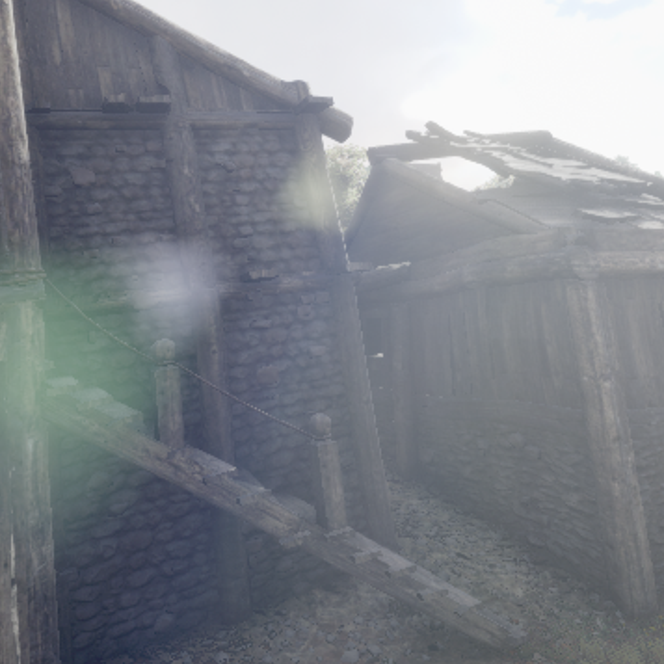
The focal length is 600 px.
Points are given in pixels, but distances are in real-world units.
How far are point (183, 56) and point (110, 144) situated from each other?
2.05 m

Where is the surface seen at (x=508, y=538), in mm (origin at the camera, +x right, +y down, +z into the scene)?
(2930, 3414, 11472)

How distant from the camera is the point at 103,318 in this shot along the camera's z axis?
333 inches

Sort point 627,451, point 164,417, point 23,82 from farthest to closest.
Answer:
point 627,451 > point 23,82 > point 164,417

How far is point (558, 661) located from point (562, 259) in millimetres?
5436

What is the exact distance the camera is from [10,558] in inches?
153

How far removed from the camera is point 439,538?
1140 cm

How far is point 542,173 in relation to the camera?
444 inches

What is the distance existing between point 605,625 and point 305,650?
3985 mm

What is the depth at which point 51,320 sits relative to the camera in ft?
26.5

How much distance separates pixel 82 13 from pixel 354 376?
7.41m

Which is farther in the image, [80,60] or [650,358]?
[650,358]

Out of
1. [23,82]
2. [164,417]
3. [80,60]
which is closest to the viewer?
[164,417]

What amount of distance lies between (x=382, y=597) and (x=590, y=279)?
5801mm

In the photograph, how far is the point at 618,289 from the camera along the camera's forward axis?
10336 mm

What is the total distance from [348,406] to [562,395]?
3.37m

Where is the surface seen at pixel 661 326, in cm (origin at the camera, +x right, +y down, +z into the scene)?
(530, -21, 1066)

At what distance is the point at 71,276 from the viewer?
8277 mm

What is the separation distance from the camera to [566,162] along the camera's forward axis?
504 inches

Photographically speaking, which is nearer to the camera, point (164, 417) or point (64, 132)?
point (164, 417)

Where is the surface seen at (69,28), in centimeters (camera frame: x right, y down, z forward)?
(-411, -475, 829)

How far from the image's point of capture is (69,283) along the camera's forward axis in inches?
325

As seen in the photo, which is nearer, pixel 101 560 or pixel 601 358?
pixel 101 560
